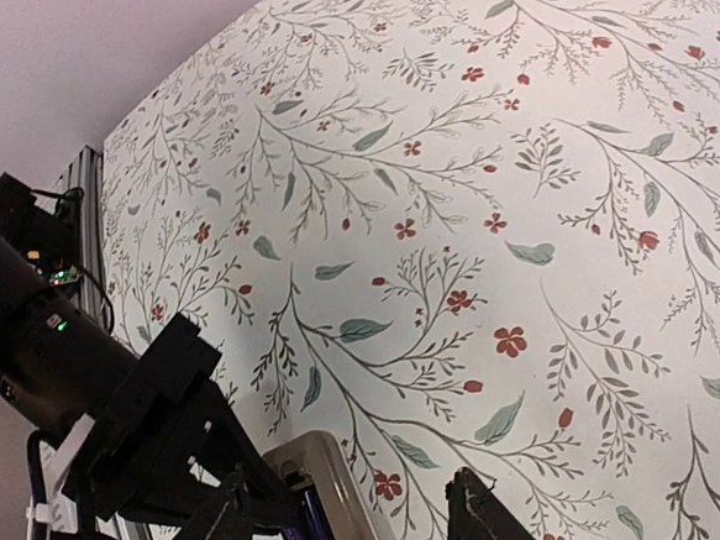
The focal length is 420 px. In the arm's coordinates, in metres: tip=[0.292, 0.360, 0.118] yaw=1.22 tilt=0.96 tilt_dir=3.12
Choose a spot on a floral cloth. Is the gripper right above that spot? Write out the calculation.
Floral cloth: at (437, 203)
Spot straight below the gripper: (446, 472)
Offset right in the picture ~ 0.010 m (measured parallel to the ground, though from here the point appears left of the landing spot)
Offset up in the picture ~ 0.153 m
Picture right, in the arm's axes = (cos(yaw), sin(yaw)) = (cos(1.22), sin(1.22)) = (0.344, 0.939)
Picture up, in the arm's axes = (-sin(yaw), cos(yaw)) = (-0.939, 0.344)
Move = offset right * picture right + offset up * picture up = 0.010 * (0.344, 0.939) + 0.153 * (-0.939, 0.344) = (-0.140, 0.062) m
New position = tip + move = (0.292, 0.360) + (-0.140, 0.062) = (0.152, 0.422) m
Distance to move = sqrt((-0.140)**2 + 0.062**2) = 0.153 m
Lined up (within 0.02 m)? 0.153 >= 0.02, so no
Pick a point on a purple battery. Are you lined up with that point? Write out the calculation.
Purple battery: at (320, 530)
Spot straight below the gripper: (446, 472)
Offset right in the picture ~ -0.059 m
Offset up in the picture ~ -0.027 m
Picture right, in the arm's axes = (cos(yaw), sin(yaw)) = (cos(1.22), sin(1.22)) = (0.344, 0.939)
Picture up, in the arm's axes = (-sin(yaw), cos(yaw)) = (-0.939, 0.344)
Move = offset right * picture right + offset up * picture up = -0.059 * (0.344, 0.939) + (-0.027) * (-0.939, 0.344) = (0.005, -0.065) m
New position = tip + move = (0.292, 0.360) + (0.005, -0.065) = (0.297, 0.295) m
Distance to move = sqrt(0.005**2 + (-0.065)**2) = 0.065 m
Lined up (within 0.02 m)? 0.065 >= 0.02, so no
